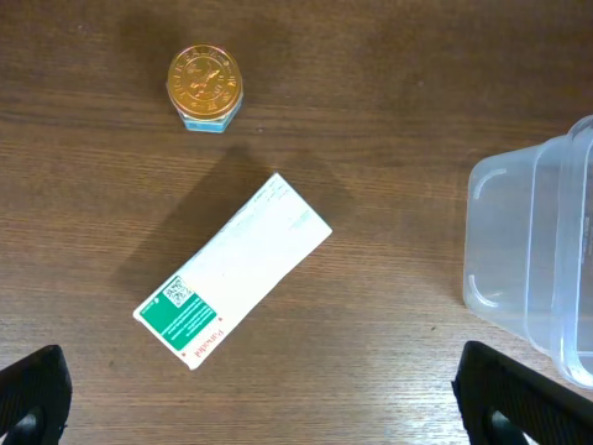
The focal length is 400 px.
* **point (151, 265) camera range:** 258 millimetres
* **depth to point (36, 254):** 244 millimetres
* **point (232, 69) depth (from camera):** 214 millimetres
* **est. distance point (151, 265) to point (180, 74):** 122 millimetres
* **point (180, 74) distance from lens:** 210 millimetres
* **point (568, 183) camera range:** 221 millimetres
* **point (146, 383)/point (534, 397) farther from lens:** point (146, 383)
